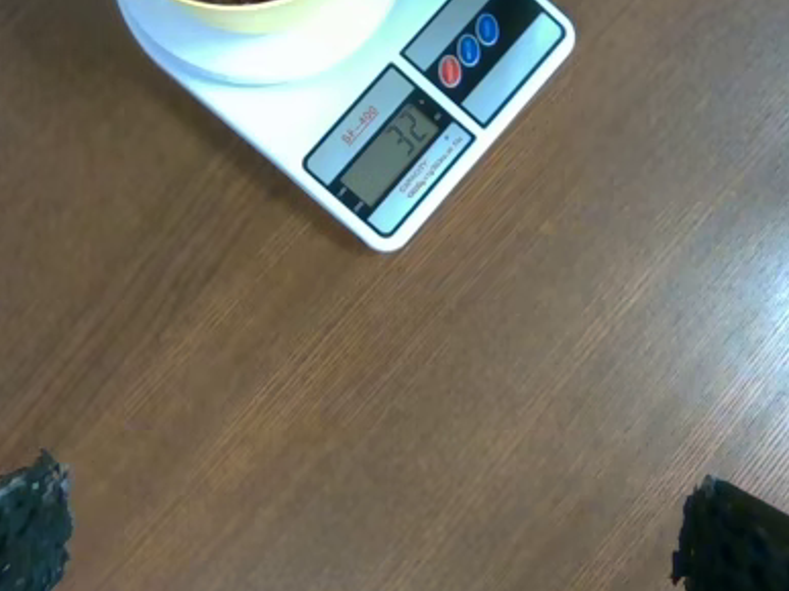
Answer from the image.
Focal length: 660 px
[INFO] the bowl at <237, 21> left or right of hand: left
[INFO] forward TCP travel left to the scale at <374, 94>: 254mm
[INFO] the bowl observed depth: 276mm
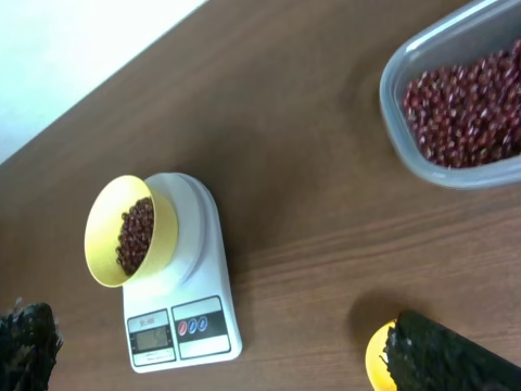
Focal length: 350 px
[INFO] the bowl at <127, 189> left or right of hand: left
[INFO] forward TCP travel left to the scale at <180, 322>: 215mm
[INFO] the bowl at <127, 189> observed depth: 407mm
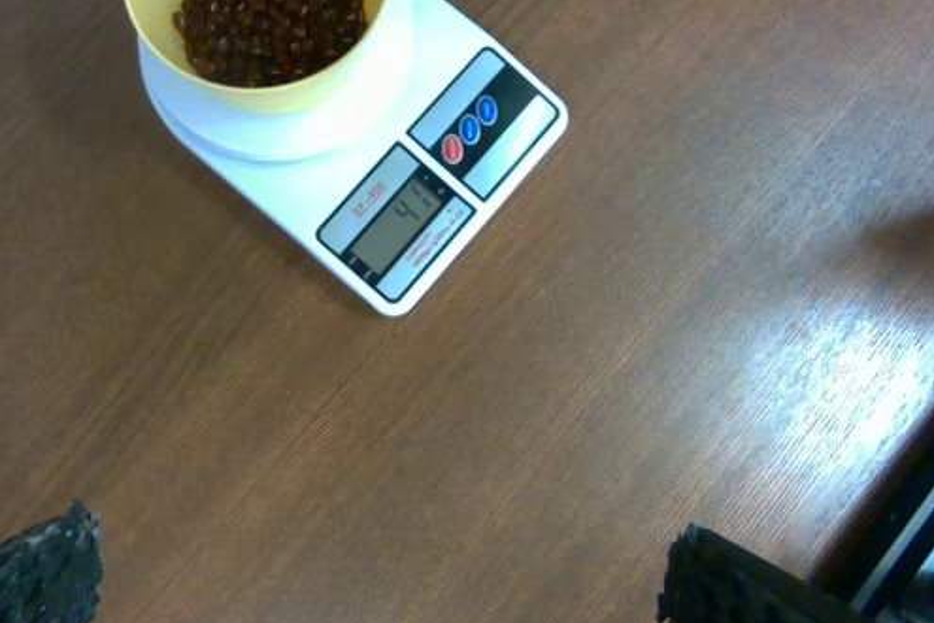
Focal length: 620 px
[INFO] the bowl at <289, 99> left or right of hand: left
[INFO] forward TCP travel left to the bowl: 224mm
[INFO] the scale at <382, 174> observed depth: 319mm
